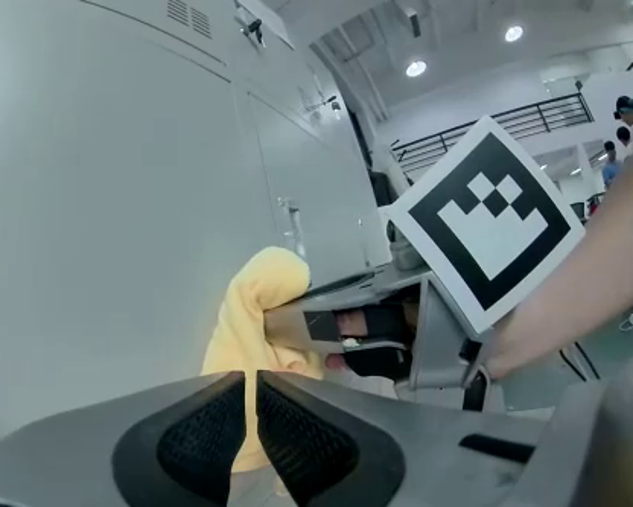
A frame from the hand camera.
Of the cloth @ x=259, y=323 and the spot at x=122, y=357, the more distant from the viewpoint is the cloth @ x=259, y=323.
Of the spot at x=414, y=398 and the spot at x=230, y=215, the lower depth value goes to the spot at x=414, y=398.
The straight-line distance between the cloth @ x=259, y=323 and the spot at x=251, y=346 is 0.7 inches.
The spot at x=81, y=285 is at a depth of 3.1 inches.
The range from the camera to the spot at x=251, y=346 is 5.8 inches.
